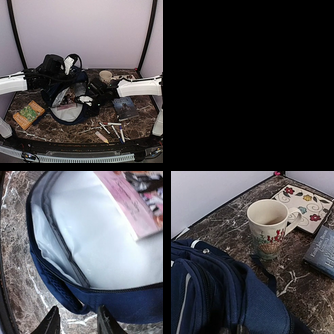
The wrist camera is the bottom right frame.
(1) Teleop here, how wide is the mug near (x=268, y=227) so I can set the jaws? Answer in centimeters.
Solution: about 11 centimeters
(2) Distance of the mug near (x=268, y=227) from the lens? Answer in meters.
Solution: about 0.32 meters
